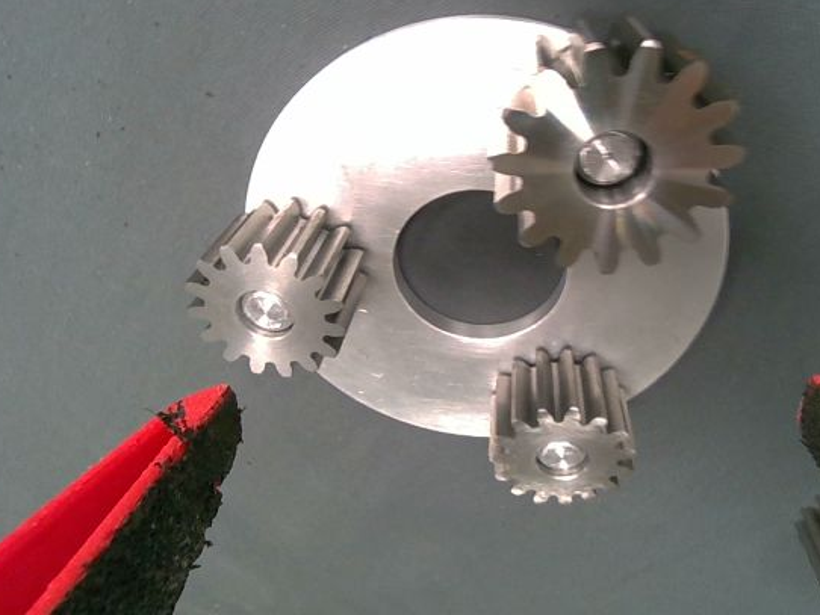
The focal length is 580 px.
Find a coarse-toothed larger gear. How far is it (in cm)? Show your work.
Location: (608, 162)
Edges: (506, 121), (716, 184)
Apparent span = √((716 − 506)² + (184 − 121)²) = 219 px
Physical span ≈ 4.6 cm
Distance = focal length × physical span ÷ apparent span = 580 × 4.6 ÷ 219 = 12.2 cm
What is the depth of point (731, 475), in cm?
21.0
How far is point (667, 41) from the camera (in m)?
0.139
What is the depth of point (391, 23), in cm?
14.2
